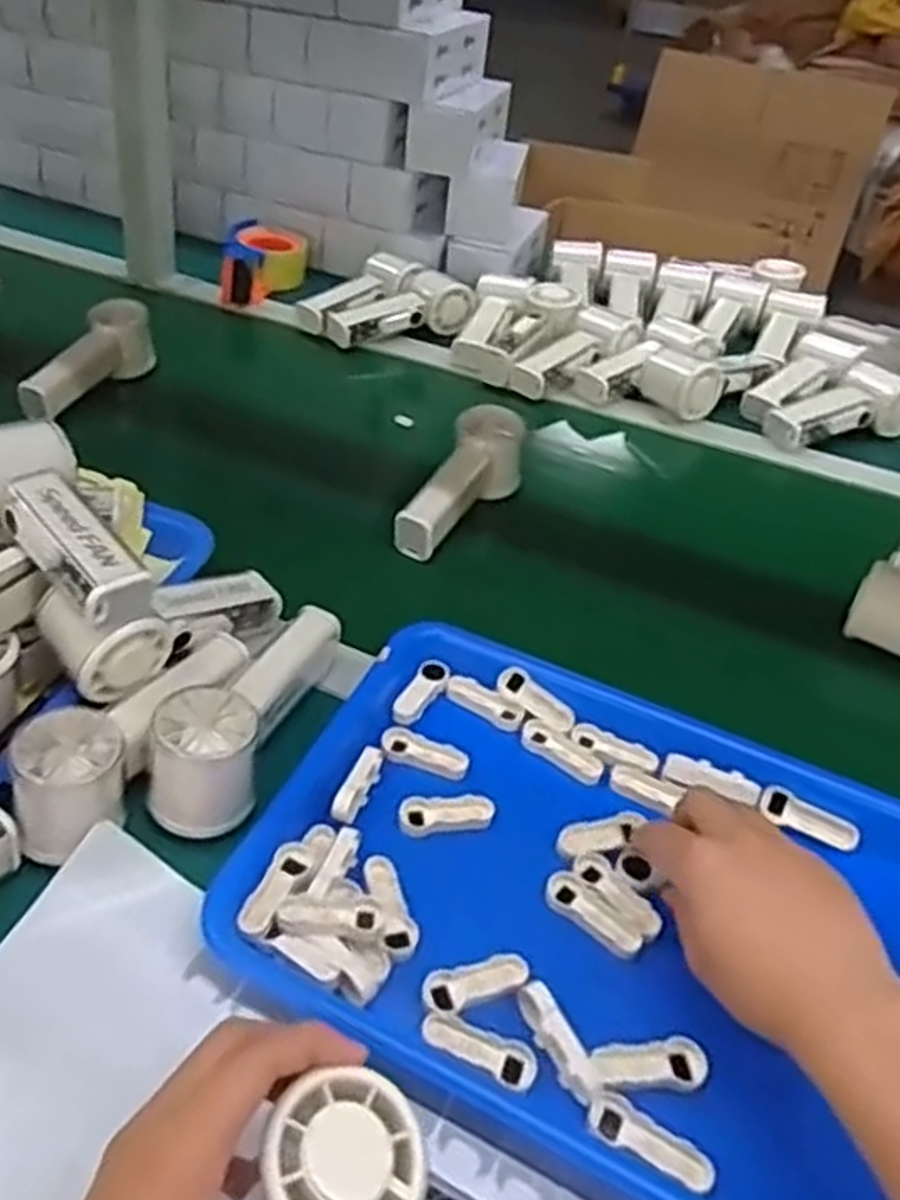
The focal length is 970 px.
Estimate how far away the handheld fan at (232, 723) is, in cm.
54.7
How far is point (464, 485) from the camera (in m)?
0.724
